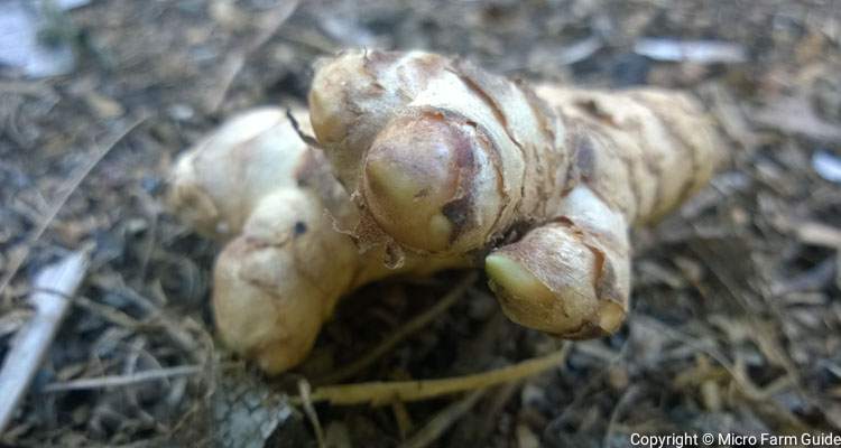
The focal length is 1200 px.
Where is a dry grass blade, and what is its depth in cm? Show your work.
Location: (434, 385)
Edge pixels: (313, 401), (564, 358)
Size in pixels = sqrt((564 - 313)^2 + (401 - 358)^2) = 255 px
Physical size ≈ 4.1 cm
Depth = focal length * physical size / size in pixels = 1200 * 4.1 / 255 = 19.3 cm
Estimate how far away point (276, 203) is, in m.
0.191
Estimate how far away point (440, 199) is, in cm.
15.2
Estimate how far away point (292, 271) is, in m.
0.186
